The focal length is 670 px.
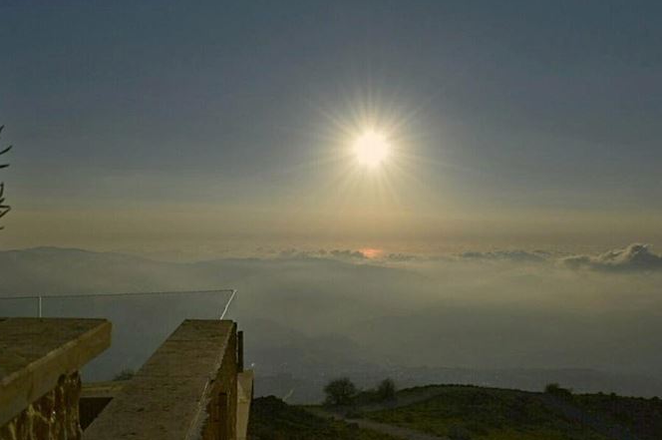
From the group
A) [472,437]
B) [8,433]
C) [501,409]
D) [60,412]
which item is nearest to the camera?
[8,433]

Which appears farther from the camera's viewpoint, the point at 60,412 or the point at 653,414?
the point at 653,414

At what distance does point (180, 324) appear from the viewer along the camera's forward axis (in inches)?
312

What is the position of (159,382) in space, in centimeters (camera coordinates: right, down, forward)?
(-137, 129, 536)

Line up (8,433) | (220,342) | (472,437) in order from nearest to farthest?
1. (8,433)
2. (220,342)
3. (472,437)

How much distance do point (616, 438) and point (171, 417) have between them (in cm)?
3478

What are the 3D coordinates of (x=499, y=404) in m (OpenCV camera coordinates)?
(9.10, 9.93, 35.69)

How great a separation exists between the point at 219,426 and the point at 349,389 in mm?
34779

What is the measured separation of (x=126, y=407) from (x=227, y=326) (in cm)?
305

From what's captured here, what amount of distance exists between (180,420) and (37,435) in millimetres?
2439

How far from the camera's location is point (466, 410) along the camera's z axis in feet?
113

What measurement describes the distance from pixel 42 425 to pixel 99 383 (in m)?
5.51

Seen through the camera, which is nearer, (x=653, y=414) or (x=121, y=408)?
(x=121, y=408)

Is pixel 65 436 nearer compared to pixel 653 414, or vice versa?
pixel 65 436

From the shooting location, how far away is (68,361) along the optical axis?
226 centimetres

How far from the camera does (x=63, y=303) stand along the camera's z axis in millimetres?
8764

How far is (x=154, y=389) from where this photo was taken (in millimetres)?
5184

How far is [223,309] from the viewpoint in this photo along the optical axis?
9038 mm

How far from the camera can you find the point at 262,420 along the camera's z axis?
24213 mm

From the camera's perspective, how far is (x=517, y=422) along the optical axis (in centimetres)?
3395

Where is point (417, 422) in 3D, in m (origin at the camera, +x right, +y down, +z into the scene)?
(4.20, 9.86, 32.40)

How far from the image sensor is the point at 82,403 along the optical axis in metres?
7.12

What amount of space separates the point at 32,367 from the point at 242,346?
30.4ft
